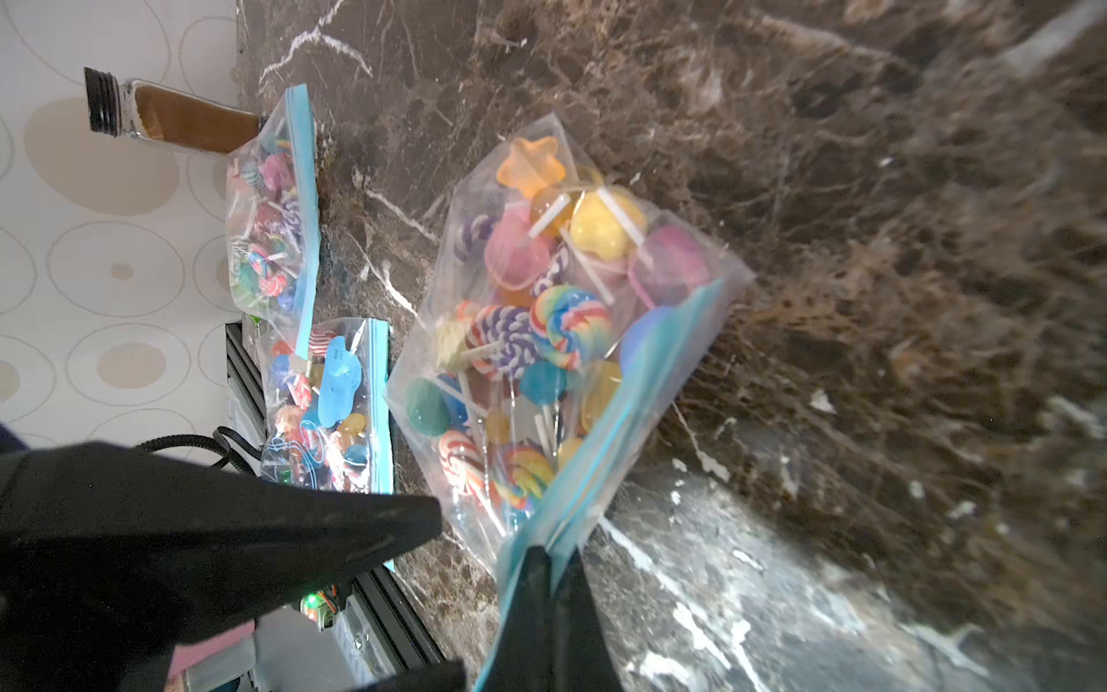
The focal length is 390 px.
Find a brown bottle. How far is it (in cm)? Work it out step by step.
Position in the image: (173, 117)
Opposite edges: (162, 142), (174, 90)
Size in pixels = √((174 - 162)² + (142 - 90)²) = 53 px
True size ≈ 4.1 cm
Distance = focal length · true size / size in pixels = 390 · 4.1 / 53 = 30.2 cm
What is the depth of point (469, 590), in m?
0.21
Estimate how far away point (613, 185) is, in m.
0.13
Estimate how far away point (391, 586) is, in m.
0.27
